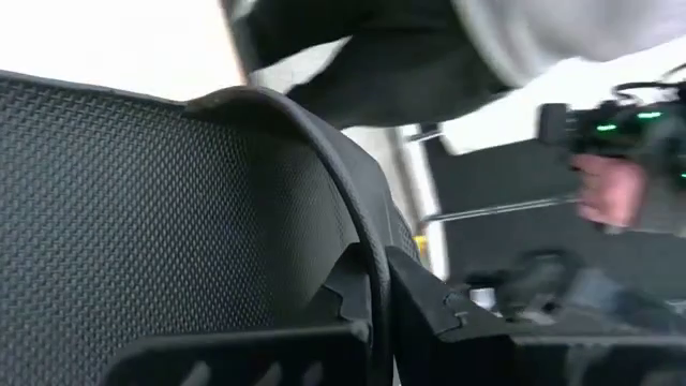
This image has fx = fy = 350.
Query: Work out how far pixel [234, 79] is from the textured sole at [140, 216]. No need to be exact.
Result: 15 cm
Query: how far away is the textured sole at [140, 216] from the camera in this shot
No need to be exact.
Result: 12 cm
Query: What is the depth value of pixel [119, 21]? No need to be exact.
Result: 19 cm
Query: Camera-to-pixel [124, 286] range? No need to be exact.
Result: 12 cm
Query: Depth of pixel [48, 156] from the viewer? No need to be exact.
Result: 11 cm
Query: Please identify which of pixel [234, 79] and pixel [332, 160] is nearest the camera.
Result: pixel [332, 160]
